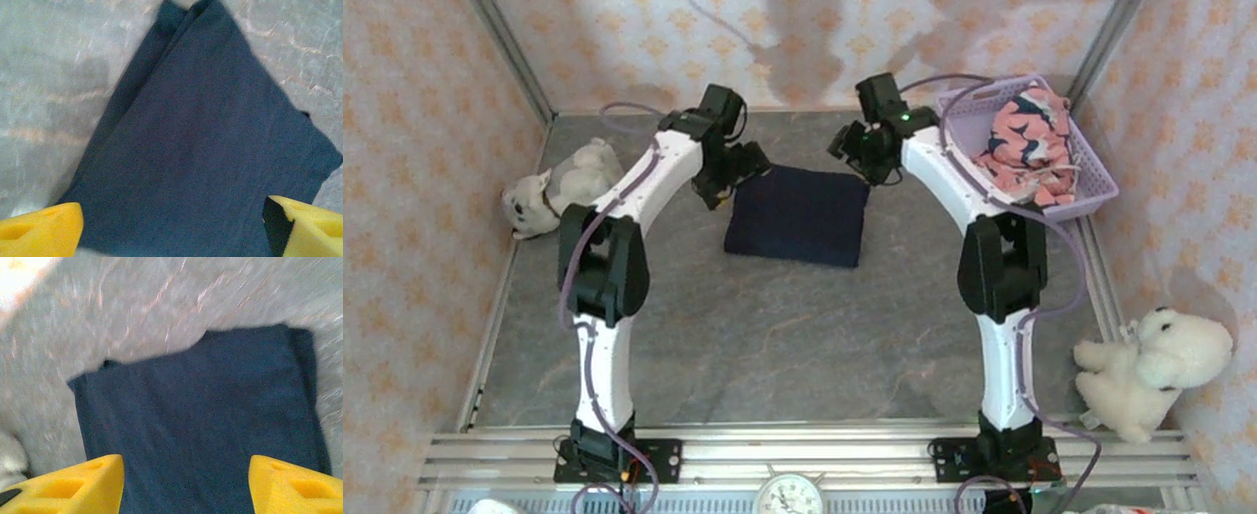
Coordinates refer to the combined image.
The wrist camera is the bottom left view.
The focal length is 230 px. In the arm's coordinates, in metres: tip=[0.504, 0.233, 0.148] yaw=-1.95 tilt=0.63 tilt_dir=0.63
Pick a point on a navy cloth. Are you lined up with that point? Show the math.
Navy cloth: pixel (195, 417)
Where the gripper would land if it went straight down: (253, 411)
Error right in the image ≈ -0.049 m
Error up in the image ≈ -0.012 m
Image right, in the arm's axes = (cos(yaw), sin(yaw)) = (cos(-1.95), sin(-1.95)) = (-0.370, -0.929)
Image up, in the arm's axes = (-sin(yaw), cos(yaw)) = (0.929, -0.370)
Move = error right × image right + error up × image up = -0.049 × (-0.370, -0.929) + (-0.012) × (0.929, -0.370) = (0.007, 0.050) m
Target = tip + move = (0.504, 0.233) + (0.007, 0.050) = (0.511, 0.283) m
Distance to move = √(0.007² + 0.050²) = 0.050 m
Lined up (within 0.02 m)? 0.050 ≥ 0.02, so no
